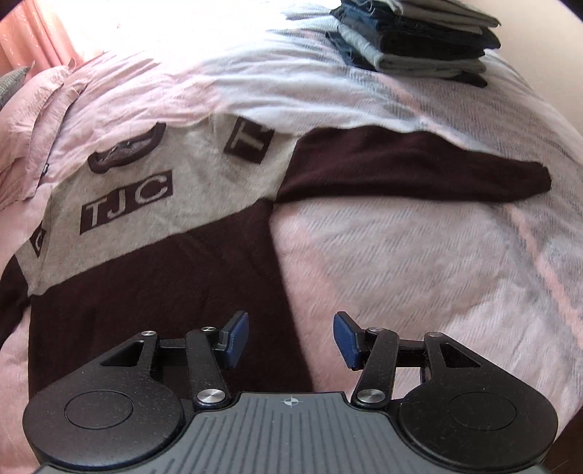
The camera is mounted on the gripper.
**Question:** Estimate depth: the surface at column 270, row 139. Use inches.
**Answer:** 13.4 in

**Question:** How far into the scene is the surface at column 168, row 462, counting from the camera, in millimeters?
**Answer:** 35 mm

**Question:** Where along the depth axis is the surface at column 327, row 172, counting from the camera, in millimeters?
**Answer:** 284 mm

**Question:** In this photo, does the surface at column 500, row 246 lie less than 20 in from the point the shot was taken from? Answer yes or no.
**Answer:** yes

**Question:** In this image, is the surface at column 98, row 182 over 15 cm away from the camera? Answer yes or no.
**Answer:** yes

